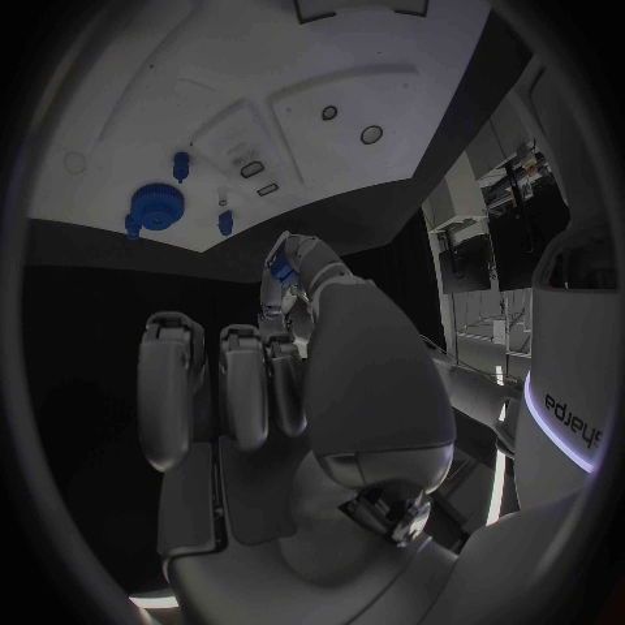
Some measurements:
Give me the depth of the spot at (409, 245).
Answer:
As far as I can tell, the spot at (409, 245) is 1079 mm from the camera.
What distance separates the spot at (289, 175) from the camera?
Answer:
The camera sees the spot at (289, 175) at a depth of 177 mm.
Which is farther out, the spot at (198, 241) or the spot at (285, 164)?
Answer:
Between the spot at (198, 241) and the spot at (285, 164), the greater distance from the camera belongs to the spot at (198, 241).
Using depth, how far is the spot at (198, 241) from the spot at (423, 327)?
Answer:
The segment joining the spot at (198, 241) and the spot at (423, 327) has a length of 1331 mm.
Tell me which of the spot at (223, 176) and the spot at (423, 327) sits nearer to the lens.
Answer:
In this photo, of the spot at (223, 176) and the spot at (423, 327), the one closer to the camera is the spot at (223, 176).
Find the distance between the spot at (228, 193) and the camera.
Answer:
The distance between the camera and the spot at (228, 193) comes out to 181 mm.
